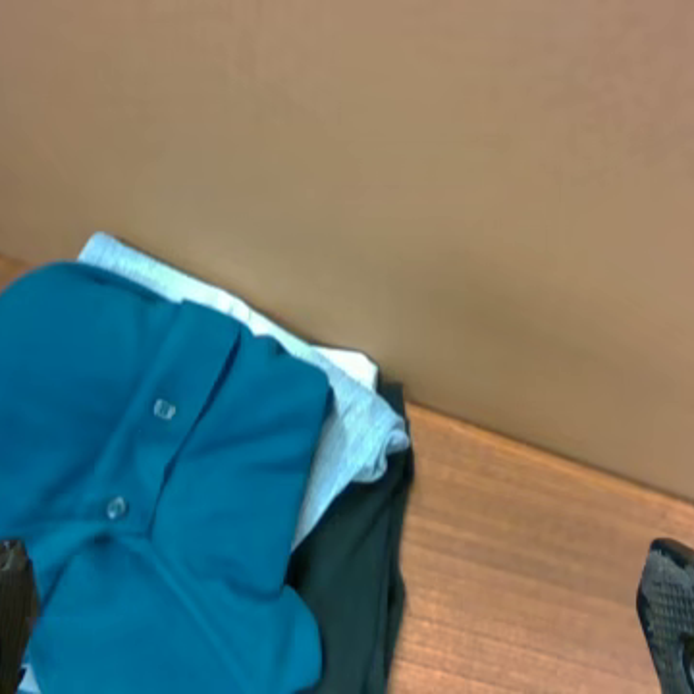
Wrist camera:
Q: What left-right and up-down translation of the end effector aligns it with the dark cloth at [344, 577], leaving depth alone (cm)?
A: Translate 0.2 centimeters to the right and 20.6 centimeters down.
Q: How far back from the lens is the blue cloth at [91, 427] (cm)?
A: Close to 31.4 centimeters.
Q: Given the gripper's current pointing direction, how far ahead of the fingertips is the dark cloth at [344, 577] (cm)?
A: The dark cloth at [344, 577]: 19.6 centimeters.
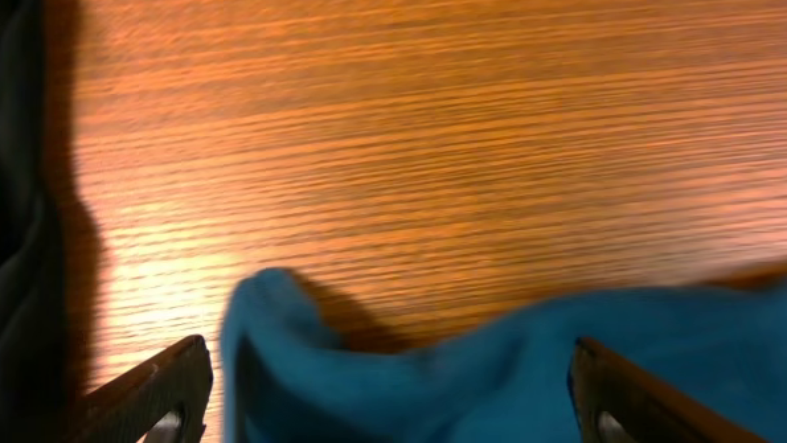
Q: How far back from the lens is the blue cloth at [724, 341] (cm)?
A: Close to 13.1 centimeters.
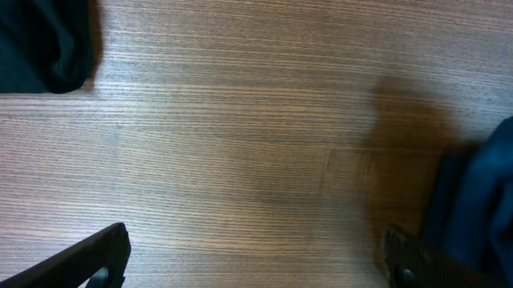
Q: How far back from the lens is the dark cloth at [45, 37] (cm)?
A: Close to 15.5 centimeters.
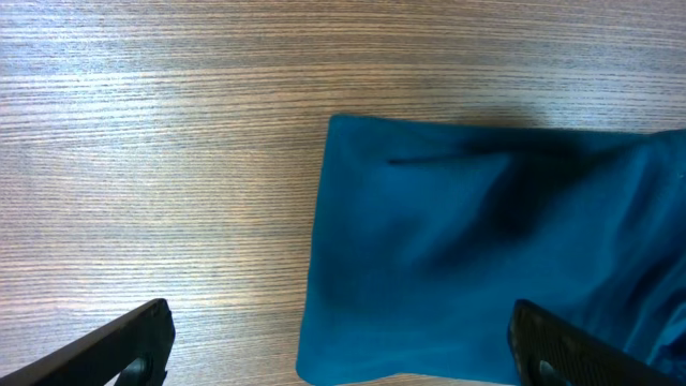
Q: How far back from the lens is the blue cloth at [477, 218] (cm)?
A: Close to 21.3 centimeters.
